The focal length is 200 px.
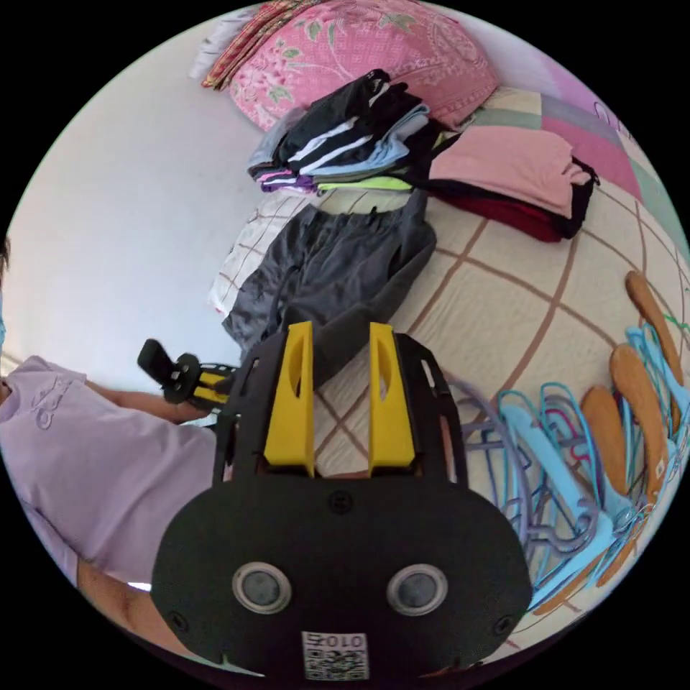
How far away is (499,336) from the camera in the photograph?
0.284m

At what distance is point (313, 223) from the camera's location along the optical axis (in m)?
0.600

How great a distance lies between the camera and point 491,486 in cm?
23.8

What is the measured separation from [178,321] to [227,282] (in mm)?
469

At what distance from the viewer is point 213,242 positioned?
96.5 cm

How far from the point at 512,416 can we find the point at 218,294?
4.713 ft

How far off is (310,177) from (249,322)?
2.080 feet

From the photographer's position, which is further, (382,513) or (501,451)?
(501,451)

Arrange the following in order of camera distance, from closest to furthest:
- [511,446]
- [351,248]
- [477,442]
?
[511,446]
[477,442]
[351,248]

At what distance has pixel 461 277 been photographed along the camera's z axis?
0.343m

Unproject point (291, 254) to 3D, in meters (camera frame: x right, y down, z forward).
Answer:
(-0.189, -0.339, 0.636)

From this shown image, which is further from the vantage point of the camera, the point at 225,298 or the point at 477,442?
the point at 225,298

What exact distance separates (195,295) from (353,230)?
1.168m

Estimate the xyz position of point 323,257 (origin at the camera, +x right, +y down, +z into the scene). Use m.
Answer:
(-0.065, -0.271, 0.535)

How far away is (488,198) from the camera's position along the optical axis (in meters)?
0.255

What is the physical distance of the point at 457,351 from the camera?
0.326 meters

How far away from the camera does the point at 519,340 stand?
26.1 cm

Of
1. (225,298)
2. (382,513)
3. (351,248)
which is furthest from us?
(225,298)

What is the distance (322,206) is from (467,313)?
69.2 centimetres

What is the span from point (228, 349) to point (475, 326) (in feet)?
5.380

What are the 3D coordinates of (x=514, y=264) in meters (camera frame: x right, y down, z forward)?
(0.324, -0.169, 0.279)

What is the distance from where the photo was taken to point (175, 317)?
41.19 inches

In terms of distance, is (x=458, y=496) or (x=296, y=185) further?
(x=296, y=185)
